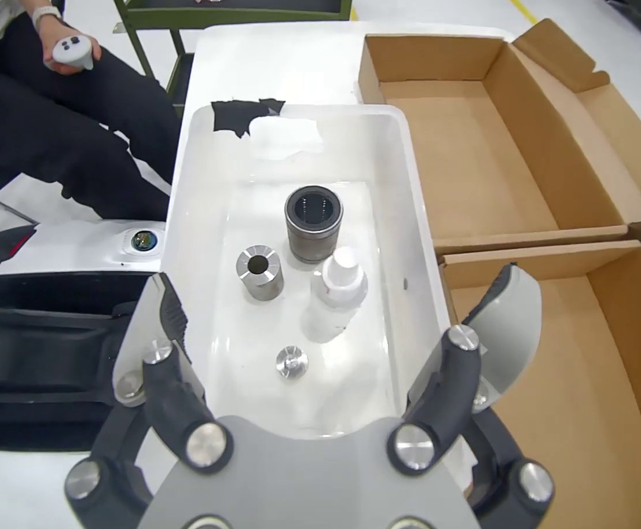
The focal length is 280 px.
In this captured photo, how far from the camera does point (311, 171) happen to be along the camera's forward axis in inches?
12.62

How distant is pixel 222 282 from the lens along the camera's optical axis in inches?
11.16

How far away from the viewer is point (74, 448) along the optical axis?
0.42m

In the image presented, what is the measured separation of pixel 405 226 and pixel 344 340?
0.398 feet

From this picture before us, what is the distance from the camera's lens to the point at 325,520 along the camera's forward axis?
48 millimetres

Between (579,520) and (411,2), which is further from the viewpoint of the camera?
(411,2)

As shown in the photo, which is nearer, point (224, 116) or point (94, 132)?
point (224, 116)

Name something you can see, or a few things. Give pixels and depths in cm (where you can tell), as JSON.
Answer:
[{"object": "small silver disc", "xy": [291, 362]}, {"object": "silver bushing", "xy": [258, 273], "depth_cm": 25.0}, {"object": "dark cylindrical bearing", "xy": [314, 222]}]

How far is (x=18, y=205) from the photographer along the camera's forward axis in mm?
866

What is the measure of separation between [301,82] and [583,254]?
0.42m

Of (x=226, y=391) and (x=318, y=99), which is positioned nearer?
(x=226, y=391)

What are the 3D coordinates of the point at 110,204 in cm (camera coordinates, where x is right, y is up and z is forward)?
(-43.0, 12.4, 55.0)

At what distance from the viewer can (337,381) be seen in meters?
0.26

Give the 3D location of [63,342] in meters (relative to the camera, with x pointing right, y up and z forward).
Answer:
(-0.502, -0.152, 0.522)

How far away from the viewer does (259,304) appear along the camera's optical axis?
0.28m

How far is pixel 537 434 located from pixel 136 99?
82.1 cm

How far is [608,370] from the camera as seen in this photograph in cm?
25.5

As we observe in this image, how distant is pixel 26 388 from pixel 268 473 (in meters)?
0.70
